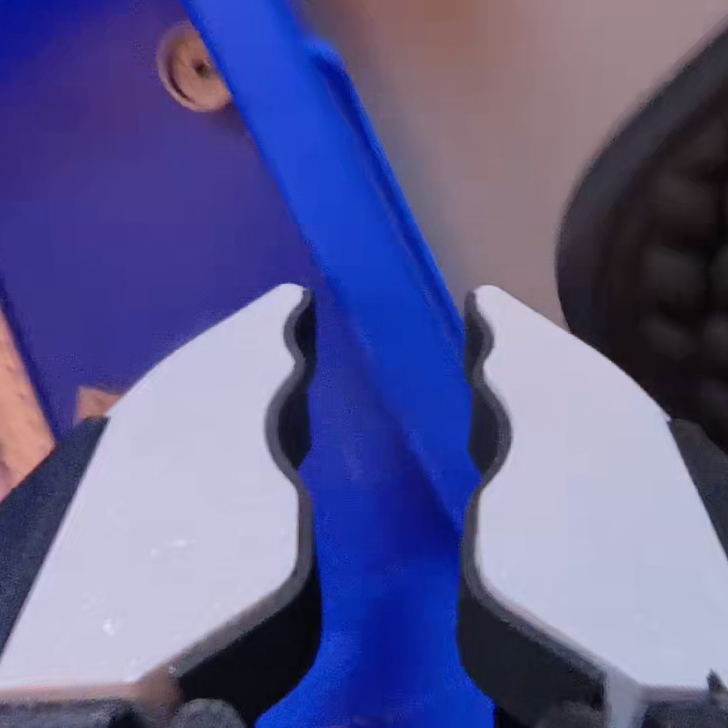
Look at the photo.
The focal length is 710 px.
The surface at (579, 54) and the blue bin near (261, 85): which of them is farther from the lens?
The surface at (579, 54), by depth.

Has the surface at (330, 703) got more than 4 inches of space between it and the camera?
yes

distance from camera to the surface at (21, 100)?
The depth is 7.1 inches.

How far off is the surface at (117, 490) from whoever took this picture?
Roughly 3.3 inches.

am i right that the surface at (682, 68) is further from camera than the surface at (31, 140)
no

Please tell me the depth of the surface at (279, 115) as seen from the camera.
Estimated at 5.0 inches.

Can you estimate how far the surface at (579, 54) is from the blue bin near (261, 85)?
~3.2 inches

